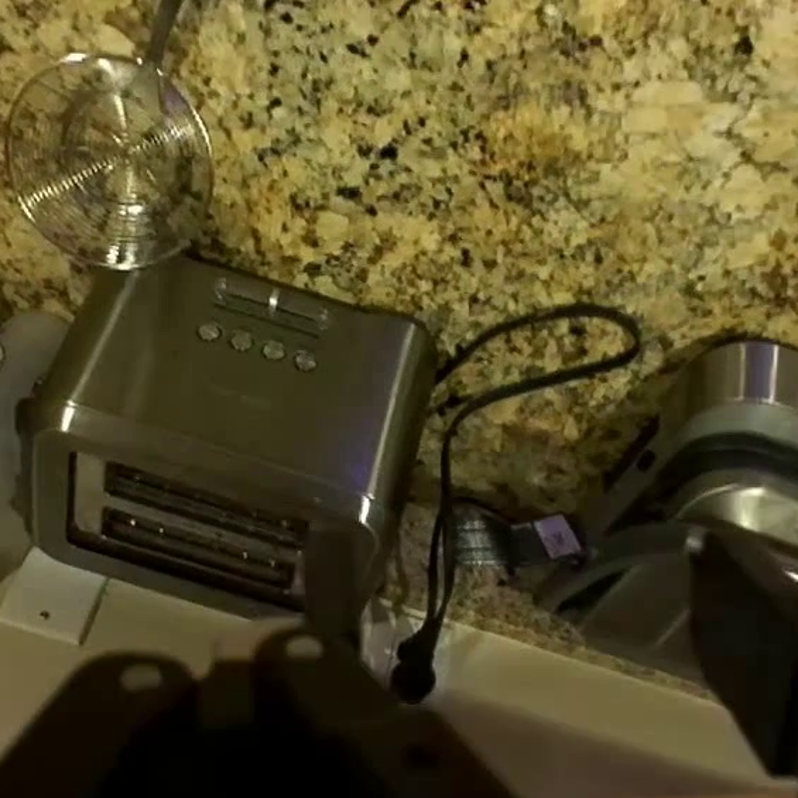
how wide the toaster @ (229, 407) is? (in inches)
9.9 in

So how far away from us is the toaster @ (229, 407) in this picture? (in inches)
27.3 in

